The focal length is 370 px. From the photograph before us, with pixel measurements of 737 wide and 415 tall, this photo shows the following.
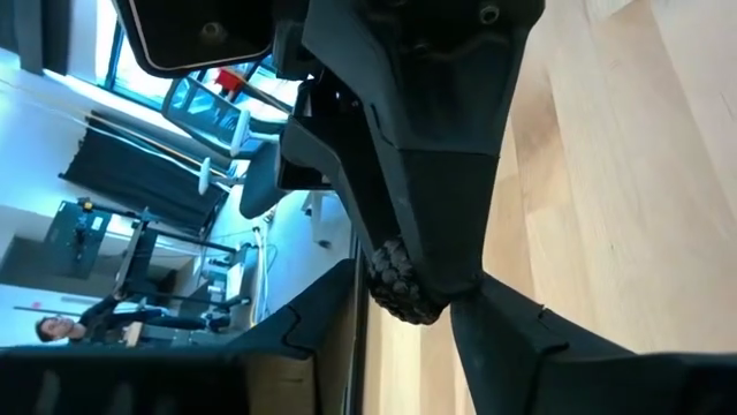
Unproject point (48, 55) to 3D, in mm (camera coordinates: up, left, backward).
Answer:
(1483, 3087, -3534)

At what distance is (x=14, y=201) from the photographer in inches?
145.27

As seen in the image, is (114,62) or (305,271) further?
(114,62)

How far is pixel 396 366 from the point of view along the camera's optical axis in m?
0.423

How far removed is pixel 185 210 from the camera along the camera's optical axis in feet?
13.900

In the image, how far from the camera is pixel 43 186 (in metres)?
3.780

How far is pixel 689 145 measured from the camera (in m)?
0.261

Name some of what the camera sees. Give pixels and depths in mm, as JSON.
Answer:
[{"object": "berry", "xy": [404, 283], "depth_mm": 85}]

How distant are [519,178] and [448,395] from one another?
222mm

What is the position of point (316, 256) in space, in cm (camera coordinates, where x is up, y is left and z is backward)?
(-29.0, 35.8, -240.3)

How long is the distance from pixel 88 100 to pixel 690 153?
16.066 ft

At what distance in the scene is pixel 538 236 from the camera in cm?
33.2

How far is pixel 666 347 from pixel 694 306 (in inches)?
1.24

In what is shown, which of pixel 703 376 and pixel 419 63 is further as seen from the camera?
pixel 419 63

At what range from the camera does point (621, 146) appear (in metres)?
0.299

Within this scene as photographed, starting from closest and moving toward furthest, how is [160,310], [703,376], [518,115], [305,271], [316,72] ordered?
1. [703,376]
2. [316,72]
3. [518,115]
4. [305,271]
5. [160,310]

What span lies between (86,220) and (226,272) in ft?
3.667

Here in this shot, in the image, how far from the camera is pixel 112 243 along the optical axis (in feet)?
9.014
